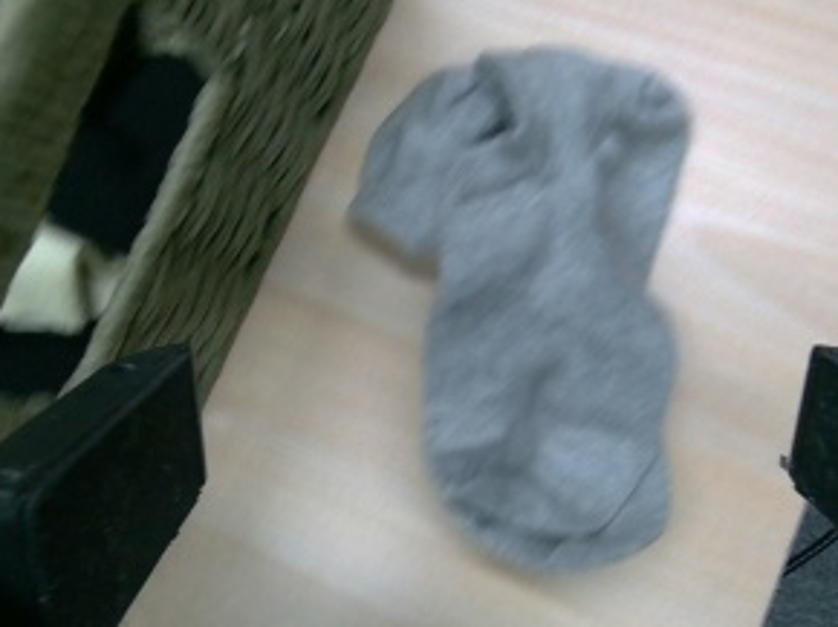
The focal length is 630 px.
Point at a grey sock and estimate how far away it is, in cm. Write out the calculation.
Position in the image: (541, 296)
Opposite edges: (498, 556), (526, 51)
Apparent size = √((526 − 498)² + (556 − 51)²) = 506 px
Real size ≈ 15.1 cm
Distance from the camera = focal length × real size ÷ apparent size = 630 × 15.1 ÷ 506 = 18.8 cm
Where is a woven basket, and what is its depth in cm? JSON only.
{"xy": [247, 154], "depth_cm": 16.2}
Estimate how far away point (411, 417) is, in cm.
20.0
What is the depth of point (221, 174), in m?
0.15
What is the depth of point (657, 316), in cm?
19.4
